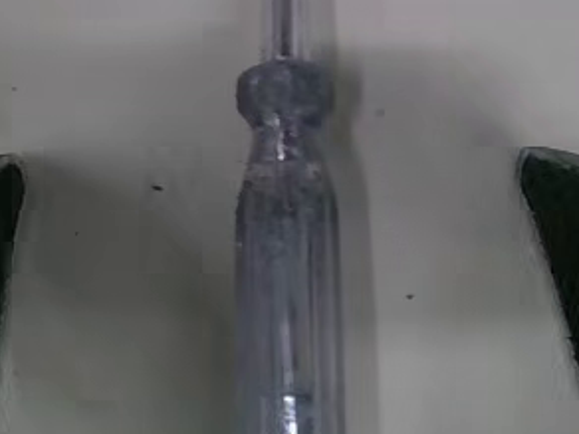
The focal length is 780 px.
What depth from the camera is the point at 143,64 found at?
10.4 centimetres

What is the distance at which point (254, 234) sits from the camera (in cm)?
9.2

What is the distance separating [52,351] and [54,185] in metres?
0.021

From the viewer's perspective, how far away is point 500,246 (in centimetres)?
10.7

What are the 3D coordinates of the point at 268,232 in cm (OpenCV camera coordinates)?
(-0.2, 0.2, 9.2)

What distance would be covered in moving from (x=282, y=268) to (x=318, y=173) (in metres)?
0.013

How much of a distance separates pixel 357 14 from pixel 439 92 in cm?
1.5

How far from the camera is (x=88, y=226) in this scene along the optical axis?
10.2 cm

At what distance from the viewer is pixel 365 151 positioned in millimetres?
106

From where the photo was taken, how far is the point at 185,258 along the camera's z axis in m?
0.103

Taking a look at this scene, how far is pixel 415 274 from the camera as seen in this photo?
10.5 cm

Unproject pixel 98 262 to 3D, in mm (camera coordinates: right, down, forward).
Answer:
(-25, 6, 101)

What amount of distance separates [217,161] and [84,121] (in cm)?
1.9

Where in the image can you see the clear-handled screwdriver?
(282,205)

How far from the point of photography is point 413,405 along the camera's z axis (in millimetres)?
103
